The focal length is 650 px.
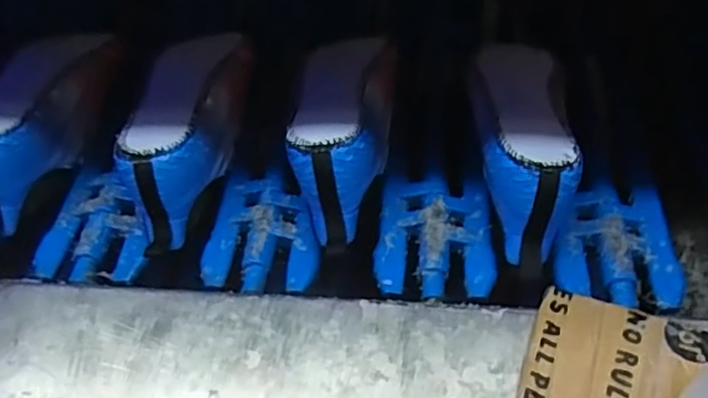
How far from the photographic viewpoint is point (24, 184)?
20.81 inches

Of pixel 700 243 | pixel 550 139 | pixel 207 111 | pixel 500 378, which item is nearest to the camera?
pixel 500 378

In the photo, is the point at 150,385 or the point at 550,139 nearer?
the point at 150,385

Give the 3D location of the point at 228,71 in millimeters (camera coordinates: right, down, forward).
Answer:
(-114, -116, 586)

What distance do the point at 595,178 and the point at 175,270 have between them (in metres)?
0.369

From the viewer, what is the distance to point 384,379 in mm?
421

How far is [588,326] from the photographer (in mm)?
431

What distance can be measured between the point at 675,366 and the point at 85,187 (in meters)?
0.493

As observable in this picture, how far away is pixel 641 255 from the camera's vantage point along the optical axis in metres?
0.512

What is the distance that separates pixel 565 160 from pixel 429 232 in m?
0.121

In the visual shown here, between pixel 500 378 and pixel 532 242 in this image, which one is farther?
pixel 532 242

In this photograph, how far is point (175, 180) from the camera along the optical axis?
0.491m

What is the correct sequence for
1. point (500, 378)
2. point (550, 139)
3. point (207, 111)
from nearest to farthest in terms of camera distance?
1. point (500, 378)
2. point (550, 139)
3. point (207, 111)

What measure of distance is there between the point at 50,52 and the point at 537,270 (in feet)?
1.596

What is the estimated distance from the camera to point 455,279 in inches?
19.88

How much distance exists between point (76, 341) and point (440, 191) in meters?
0.303

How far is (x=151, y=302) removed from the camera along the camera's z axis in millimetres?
468

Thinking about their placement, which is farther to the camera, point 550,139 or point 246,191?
point 246,191

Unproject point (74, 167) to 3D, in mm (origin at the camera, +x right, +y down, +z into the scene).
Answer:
(-256, -29, 593)

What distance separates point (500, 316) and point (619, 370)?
8.1 cm

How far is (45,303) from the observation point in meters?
0.470

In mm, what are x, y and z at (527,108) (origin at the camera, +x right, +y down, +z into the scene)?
(138, -72, 511)

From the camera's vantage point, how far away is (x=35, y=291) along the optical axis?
482 millimetres
